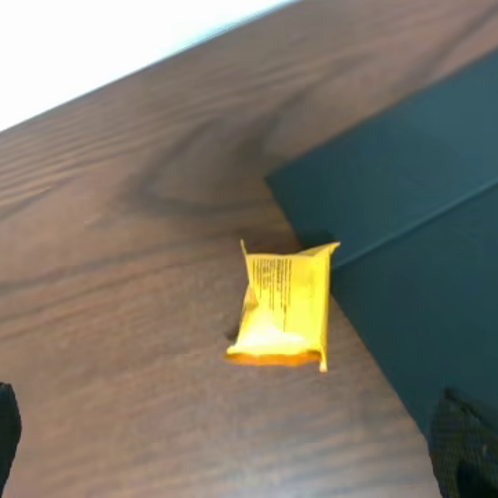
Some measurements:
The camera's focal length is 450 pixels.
Q1. Along the gripper's forward direction, how far do the fingertips have left to the yellow packet located at [282, 327]?
A1. 13.1 cm

Q2. Is the gripper to the left of the yellow packet located at [282, 327] in the image? (Y/N)
A2. Y

